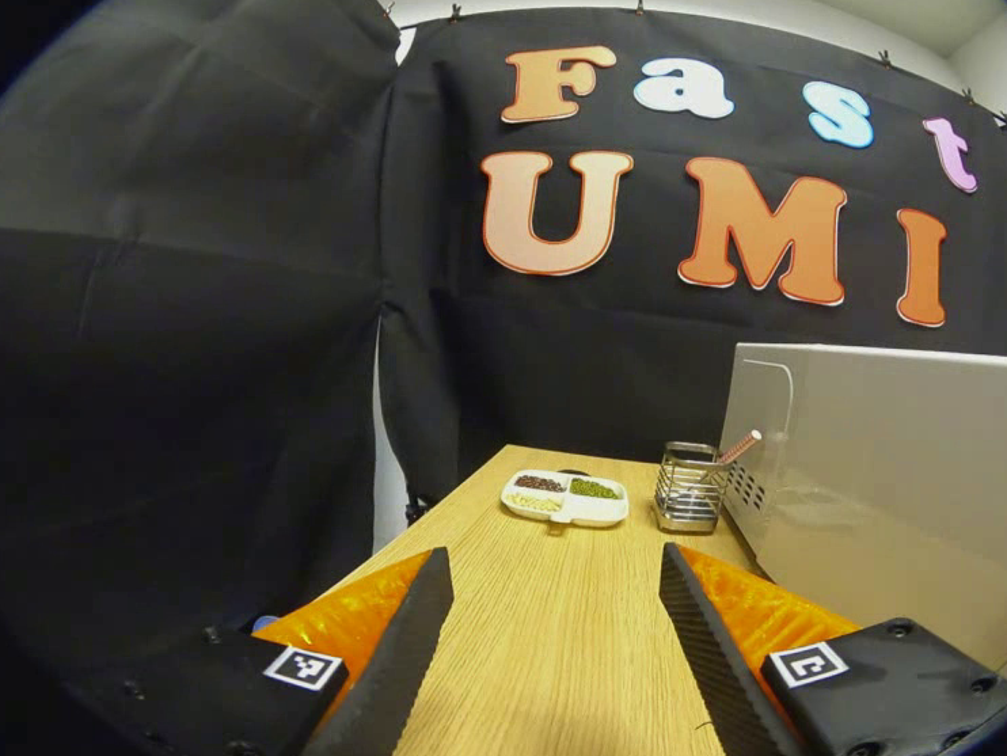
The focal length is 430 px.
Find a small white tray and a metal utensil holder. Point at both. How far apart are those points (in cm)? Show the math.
Small white tray: pixel (586, 511), depth ≈ 49.8 cm
Metal utensil holder: pixel (690, 477), depth ≈ 50.8 cm
Gap in the image plane ≈ 13.7 cm
Depth gap = 50.8 - 49.8 = 1.0 cm
Total distance = √(gap in the image plane² + depth gap²) = √(13.7² + 1.0²) = 13.7 cm
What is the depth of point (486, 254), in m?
0.878
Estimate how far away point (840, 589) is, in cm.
22.8
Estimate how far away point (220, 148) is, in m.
0.395
